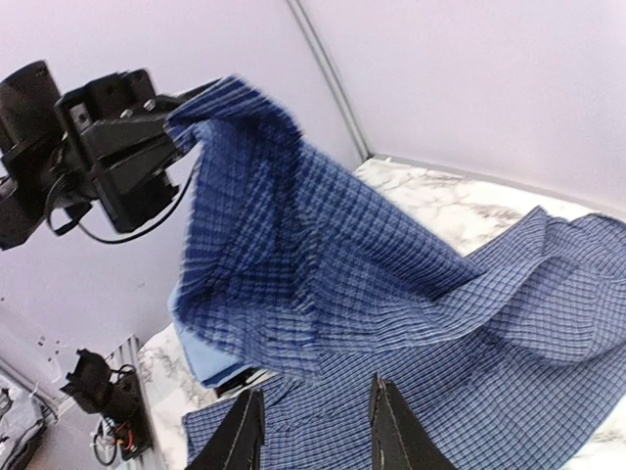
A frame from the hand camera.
direct distance the spot at [101, 63]–the cloth at [411, 295] (mm):
643
depth at the spot at [466, 360] (mm):
318
the spot at [101, 63] camera distance (mm):
498
depth at the cloth at [411, 295] (mm):
246
deeper of the spot at [288, 141] and the spot at [227, 46]:
spot at [227, 46]
the spot at [72, 136] / the spot at [227, 46] distance (mm):
555
the spot at [72, 136] depth estimate (mm):
168
the spot at [81, 286] depth (from camera) (mm):
588
